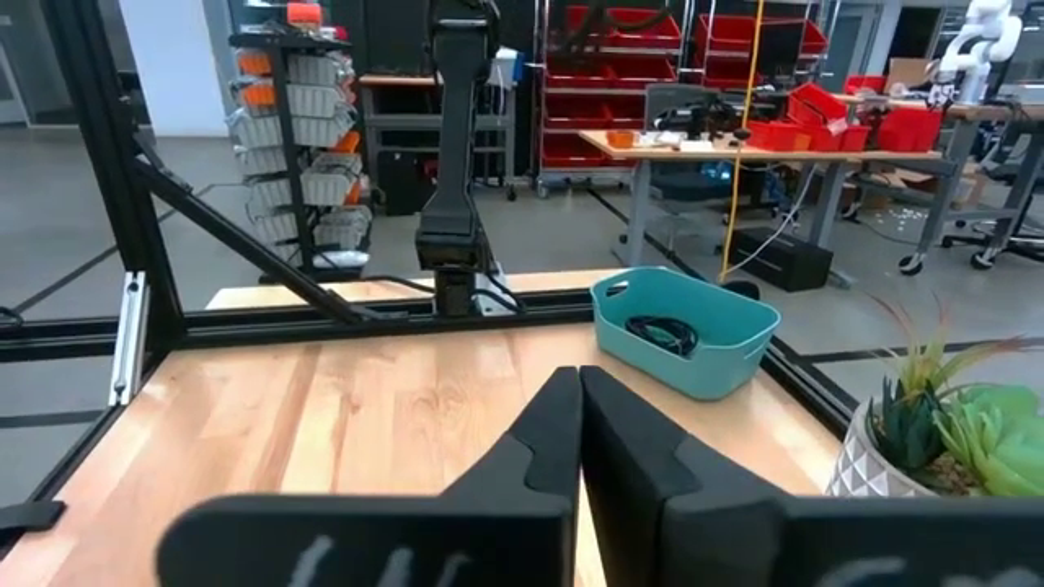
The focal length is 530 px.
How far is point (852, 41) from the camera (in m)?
4.90
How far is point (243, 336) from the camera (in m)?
0.65
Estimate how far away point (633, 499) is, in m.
0.07
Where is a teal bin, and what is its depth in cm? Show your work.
Pixel: (734, 320)
Endpoints: (592, 299), (759, 362)
Apparent span = √((759 − 592)² + (362 − 299)²) = 178 px
True span ≈ 20.3 cm
Depth = focal length × true span ÷ apparent span = 530 × 20.3 ÷ 178 = 60.4 cm
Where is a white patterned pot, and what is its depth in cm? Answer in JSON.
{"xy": [865, 478], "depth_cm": 32.3}
